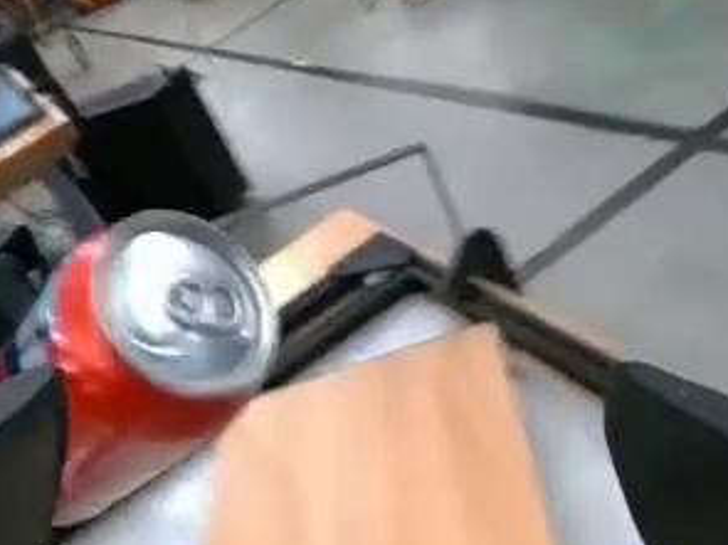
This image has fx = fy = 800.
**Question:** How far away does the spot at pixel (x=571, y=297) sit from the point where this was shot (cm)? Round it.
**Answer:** Approx. 183 centimetres.

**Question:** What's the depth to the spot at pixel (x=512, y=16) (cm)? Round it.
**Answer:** Approx. 325 centimetres.

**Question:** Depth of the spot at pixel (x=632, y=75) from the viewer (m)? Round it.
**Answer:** Approx. 2.49 metres.

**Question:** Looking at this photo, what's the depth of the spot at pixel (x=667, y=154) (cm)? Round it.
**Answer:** Approx. 210 centimetres.

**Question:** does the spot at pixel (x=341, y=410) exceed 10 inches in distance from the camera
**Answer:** Yes.

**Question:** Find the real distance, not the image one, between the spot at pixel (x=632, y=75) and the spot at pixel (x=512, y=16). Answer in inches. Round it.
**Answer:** Approx. 35 inches.

